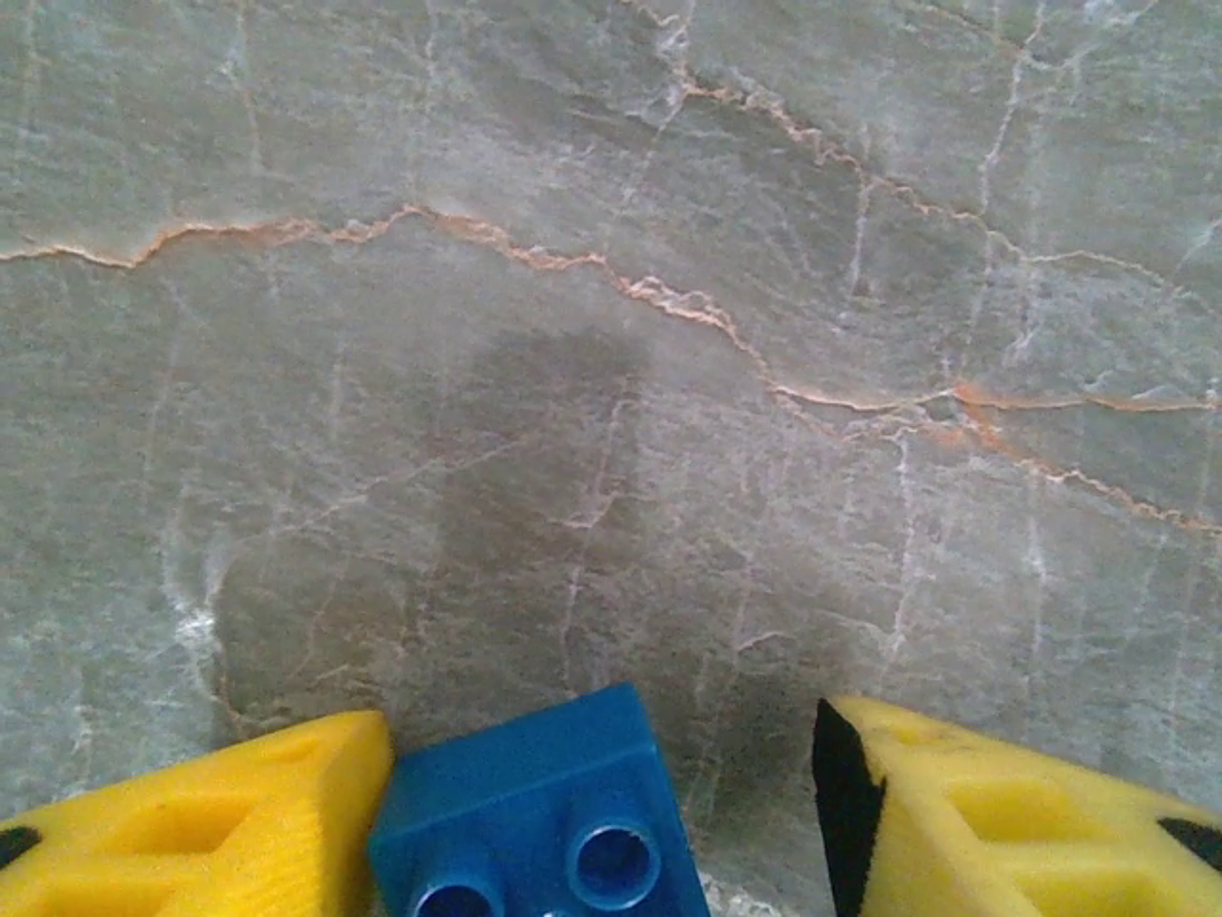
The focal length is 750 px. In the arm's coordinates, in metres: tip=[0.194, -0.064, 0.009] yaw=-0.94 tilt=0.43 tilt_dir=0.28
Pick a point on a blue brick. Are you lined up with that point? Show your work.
Blue brick: at (518, 812)
Going straight down, the gripper lands at: (611, 738)
Offset right in the image ≈ -0.012 m
Offset up in the image ≈ 0.000 m
Image right, in the arm's axes = (cos(yaw), sin(yaw)) = (cos(-0.94), sin(-0.94)) = (0.590, -0.808)
Image up, in the arm's axes = (-sin(yaw), cos(yaw)) = (0.808, 0.590)
Move = offset right * image right + offset up * image up = -0.012 * (0.590, -0.808) + 0.000 * (0.808, 0.590) = (-0.007, 0.010) m
New position = tip + move = (0.194, -0.064) + (-0.007, 0.010) = (0.187, -0.054) m
Length of the move = sqrt((-0.007)^2 + 0.010^2) = 0.012 m
Lined up (within 0.02 m)? 0.012 < 0.02, so yes
